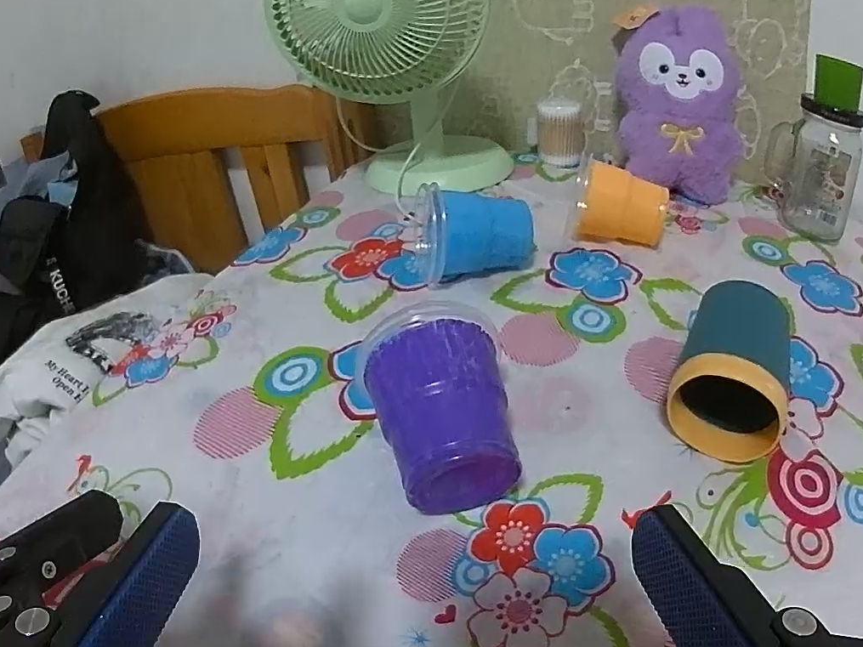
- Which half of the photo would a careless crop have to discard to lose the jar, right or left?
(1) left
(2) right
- 2
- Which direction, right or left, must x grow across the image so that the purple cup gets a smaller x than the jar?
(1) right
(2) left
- 1
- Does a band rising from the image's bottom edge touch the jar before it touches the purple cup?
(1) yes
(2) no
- 2
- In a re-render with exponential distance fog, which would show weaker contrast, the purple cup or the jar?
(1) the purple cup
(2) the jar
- 2
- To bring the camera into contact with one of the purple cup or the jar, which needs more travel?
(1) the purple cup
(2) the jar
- 2
